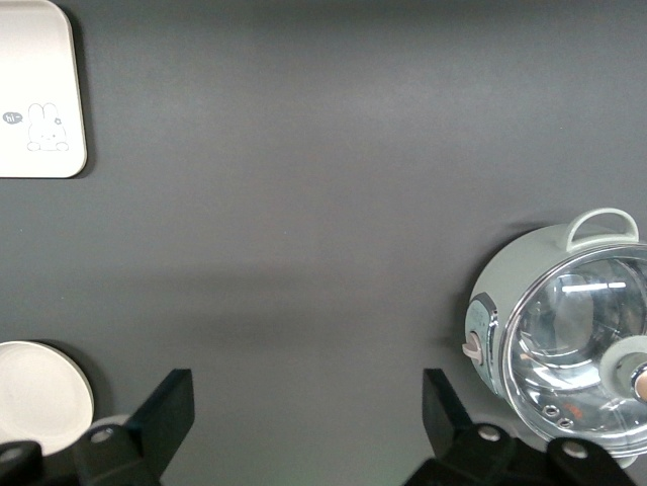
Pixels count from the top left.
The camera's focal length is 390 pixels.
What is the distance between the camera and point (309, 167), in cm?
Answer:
51.9 cm.
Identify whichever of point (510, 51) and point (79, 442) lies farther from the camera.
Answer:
Point (510, 51).
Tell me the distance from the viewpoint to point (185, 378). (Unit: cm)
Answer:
14.7 cm.
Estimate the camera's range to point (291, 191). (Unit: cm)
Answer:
52.7 cm.
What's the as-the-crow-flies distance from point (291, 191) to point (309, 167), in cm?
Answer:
4.1 cm.
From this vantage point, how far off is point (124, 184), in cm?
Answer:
54.0 cm.
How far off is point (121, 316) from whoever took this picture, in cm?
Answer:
58.3 cm.
